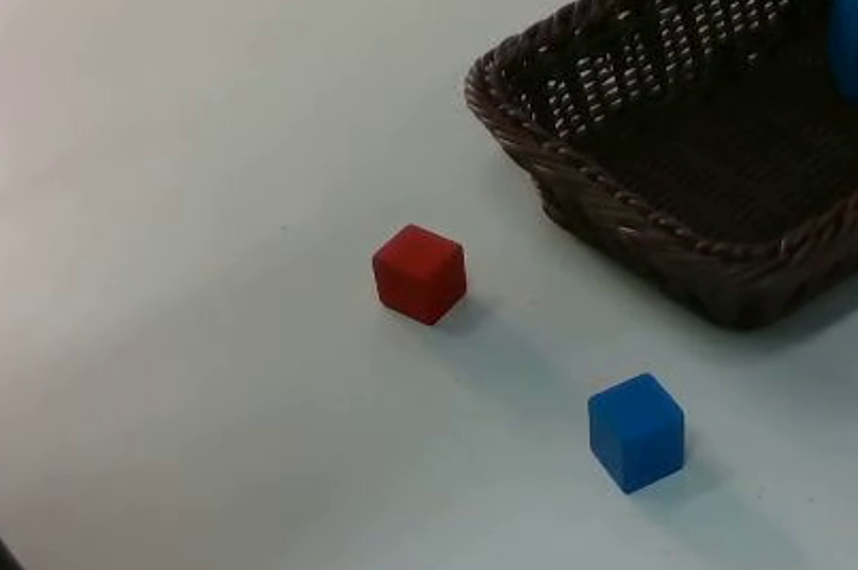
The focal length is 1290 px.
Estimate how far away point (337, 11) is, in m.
0.75
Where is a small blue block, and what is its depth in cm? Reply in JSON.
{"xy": [635, 415], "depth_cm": 48.8}
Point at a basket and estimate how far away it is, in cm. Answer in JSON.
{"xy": [671, 109], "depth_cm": 64.3}
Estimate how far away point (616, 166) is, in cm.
61.8
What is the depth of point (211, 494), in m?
0.52
